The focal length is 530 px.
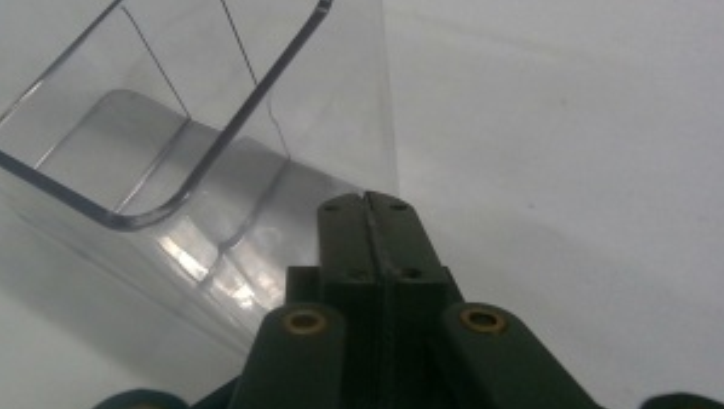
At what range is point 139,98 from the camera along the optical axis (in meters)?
0.19

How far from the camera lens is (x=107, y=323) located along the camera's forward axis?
14.8cm

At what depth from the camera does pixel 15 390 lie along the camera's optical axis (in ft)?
0.46

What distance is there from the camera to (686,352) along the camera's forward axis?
0.13 meters

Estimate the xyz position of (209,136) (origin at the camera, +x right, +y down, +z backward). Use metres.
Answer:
(-0.053, -0.024, -0.179)

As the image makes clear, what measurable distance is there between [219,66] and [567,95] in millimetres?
123

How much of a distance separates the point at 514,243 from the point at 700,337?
0.151ft

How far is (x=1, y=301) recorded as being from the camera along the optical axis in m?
0.15

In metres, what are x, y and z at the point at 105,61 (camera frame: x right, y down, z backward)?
(-0.103, -0.057, -0.202)

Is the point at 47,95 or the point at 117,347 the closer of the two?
the point at 117,347

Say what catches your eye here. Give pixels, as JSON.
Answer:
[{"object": "clear plastic organiser", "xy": [102, 76]}]

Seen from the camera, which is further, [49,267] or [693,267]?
[49,267]

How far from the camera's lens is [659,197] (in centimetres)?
14.8

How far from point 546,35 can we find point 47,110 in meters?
0.19

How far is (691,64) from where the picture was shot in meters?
0.17

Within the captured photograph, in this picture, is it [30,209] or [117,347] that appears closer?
[117,347]

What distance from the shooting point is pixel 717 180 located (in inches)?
5.86

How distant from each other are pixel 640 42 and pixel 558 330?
0.336 ft
